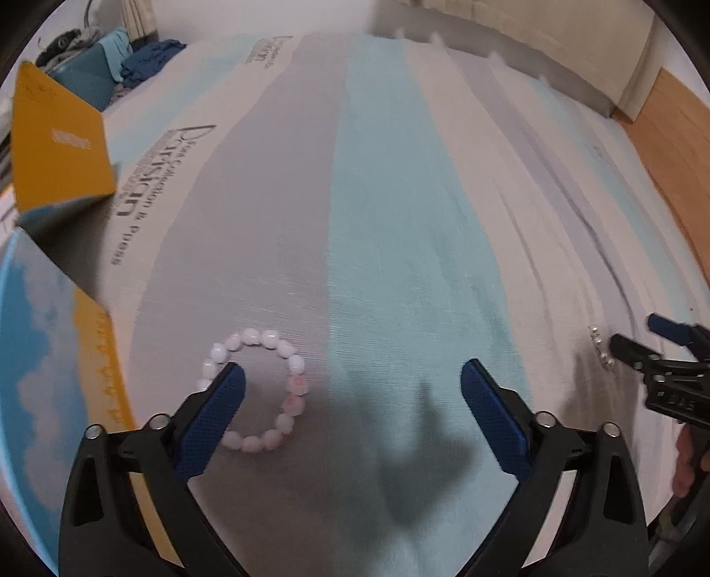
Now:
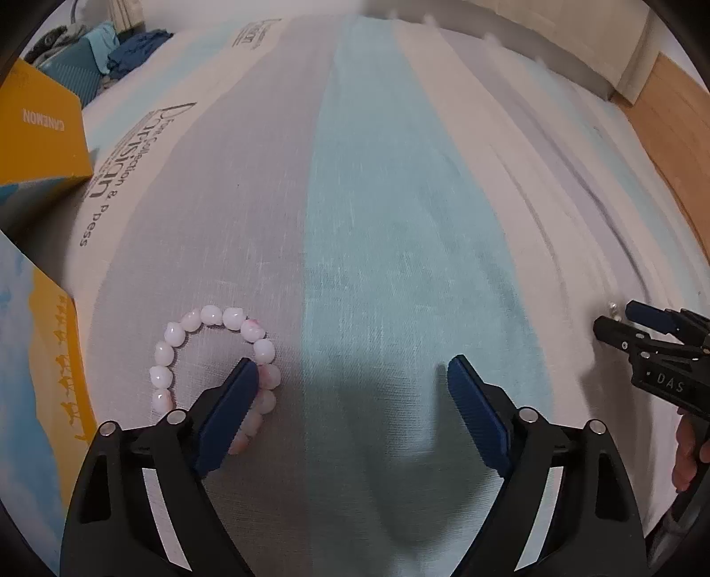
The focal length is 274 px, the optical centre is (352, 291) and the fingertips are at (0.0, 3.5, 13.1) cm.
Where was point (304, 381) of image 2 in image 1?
[329, 390]
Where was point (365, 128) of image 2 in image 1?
[378, 162]
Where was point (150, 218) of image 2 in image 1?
[184, 244]
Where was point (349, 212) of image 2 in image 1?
[366, 248]
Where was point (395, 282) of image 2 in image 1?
[405, 313]
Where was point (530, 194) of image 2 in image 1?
[525, 228]
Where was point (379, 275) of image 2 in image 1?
[391, 306]
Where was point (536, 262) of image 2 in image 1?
[525, 293]
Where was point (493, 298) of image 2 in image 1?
[486, 327]
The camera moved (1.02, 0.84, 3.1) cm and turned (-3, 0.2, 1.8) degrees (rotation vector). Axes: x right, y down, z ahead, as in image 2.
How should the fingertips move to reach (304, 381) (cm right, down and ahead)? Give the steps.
In image 1: (329, 390)
Lens distortion: small
With the camera's turn undone = (329, 390) rotated by (3, -0.2, -1.8) degrees = (331, 375)
Parallax in x = 331 - 304 = 27 px
Pixels from centre = 331 - 352 = -21 px
Depth = (focal length · move right - pixels from centre · move ahead) / parallax = (274 · 1.02 - (-21) · 3.1) / 27 = (279.48 - (-65.1)) / 27 = 344.58 / 27 = 12.8 cm
Right of the camera ≈ -2.4 cm
Down from the camera ≈ 4.4 cm
From the fingertips = (right, down, depth) - fingertips = (-2.4, 4.4, 12.8) - (0.0, 3.5, 13.1) = (-2.4, 0.9, -0.3) cm
Would closing now pinch that exact spot? maybe
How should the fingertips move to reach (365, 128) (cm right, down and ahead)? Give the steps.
In image 1: (378, 162)
Lens distortion: too large to triangulate
Depth ≈ 22.5 cm
Right of the camera ≈ 1.2 cm
Down from the camera ≈ -15.4 cm
From the fingertips = (right, down, depth) - fingertips = (1.2, -15.4, 22.5) - (0.0, 3.5, 13.1) = (1.2, -18.9, 9.4) cm
Would closing now pinch that exact spot? no
